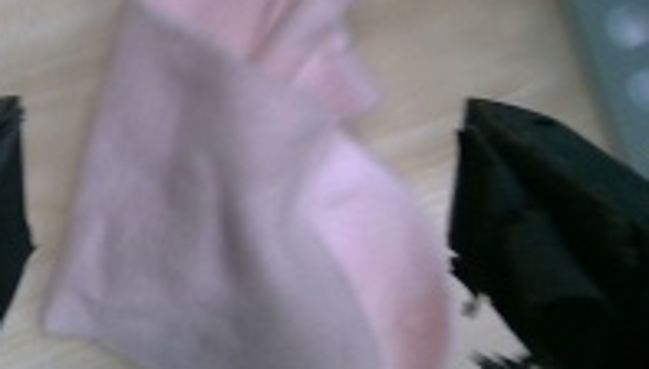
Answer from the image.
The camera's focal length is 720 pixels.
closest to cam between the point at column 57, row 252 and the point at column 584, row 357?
The point at column 584, row 357
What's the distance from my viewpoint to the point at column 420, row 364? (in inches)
7.7 inches
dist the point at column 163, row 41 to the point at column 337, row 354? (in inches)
3.5 inches
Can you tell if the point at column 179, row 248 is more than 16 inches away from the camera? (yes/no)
No
